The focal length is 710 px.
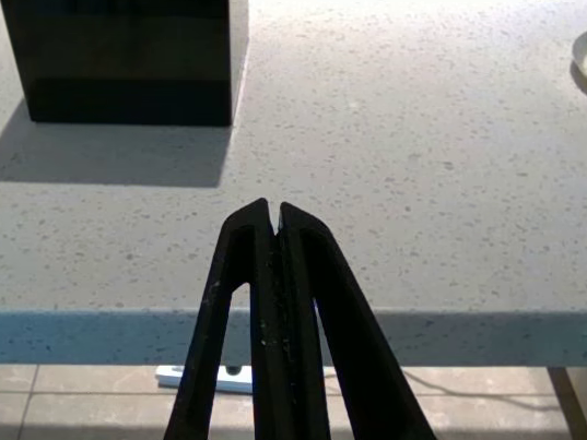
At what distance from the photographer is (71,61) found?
43.3cm

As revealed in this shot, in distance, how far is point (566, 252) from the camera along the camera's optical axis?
380 millimetres

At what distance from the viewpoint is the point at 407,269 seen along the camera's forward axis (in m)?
0.36

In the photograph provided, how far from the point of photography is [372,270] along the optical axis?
36.2 centimetres

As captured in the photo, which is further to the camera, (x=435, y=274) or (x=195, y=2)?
(x=195, y=2)

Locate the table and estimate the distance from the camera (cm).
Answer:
(441, 191), 41.7 cm

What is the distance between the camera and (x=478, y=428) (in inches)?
53.84

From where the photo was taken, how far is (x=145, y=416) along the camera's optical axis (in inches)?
53.10

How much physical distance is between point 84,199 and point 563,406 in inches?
49.23

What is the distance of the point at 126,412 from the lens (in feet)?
4.45

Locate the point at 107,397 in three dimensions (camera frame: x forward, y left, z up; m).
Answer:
(1.381, 0.378, -0.360)

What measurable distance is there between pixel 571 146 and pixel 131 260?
27.6 centimetres

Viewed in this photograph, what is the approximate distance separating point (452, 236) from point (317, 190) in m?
0.08

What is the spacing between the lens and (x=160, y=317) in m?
0.33

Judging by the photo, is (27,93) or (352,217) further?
(27,93)

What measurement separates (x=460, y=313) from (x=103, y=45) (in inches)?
10.22

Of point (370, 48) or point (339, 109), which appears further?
point (370, 48)

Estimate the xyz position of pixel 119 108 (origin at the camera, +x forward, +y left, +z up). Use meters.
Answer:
(0.454, 0.114, 0.072)
